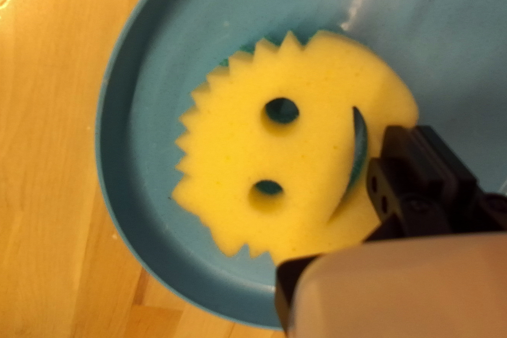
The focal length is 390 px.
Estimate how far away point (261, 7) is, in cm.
17.4
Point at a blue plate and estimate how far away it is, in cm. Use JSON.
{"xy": [482, 60], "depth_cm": 19.8}
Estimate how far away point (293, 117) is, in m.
0.18
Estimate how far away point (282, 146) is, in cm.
16.3
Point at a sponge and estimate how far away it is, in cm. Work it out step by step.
Position in the image: (230, 142)
Edge pixels: (249, 254), (329, 32)
Size in pixels = √((329 - 249)² + (254 - 32)²) = 236 px
Actual size ≈ 10.0 cm
Distance = focal length × actual size / size in pixels = 390 × 10.0 / 236 = 16.5 cm
